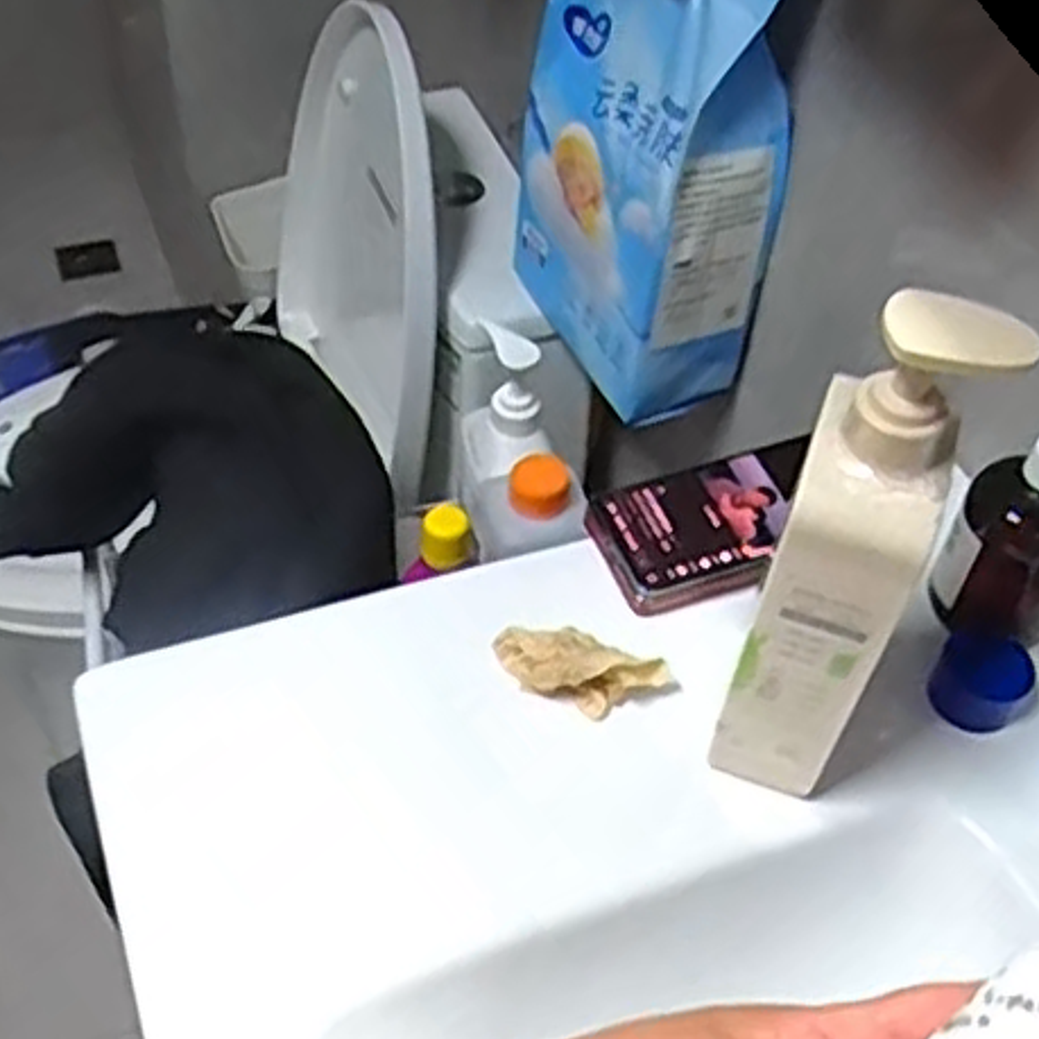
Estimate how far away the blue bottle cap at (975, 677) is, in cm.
65.6
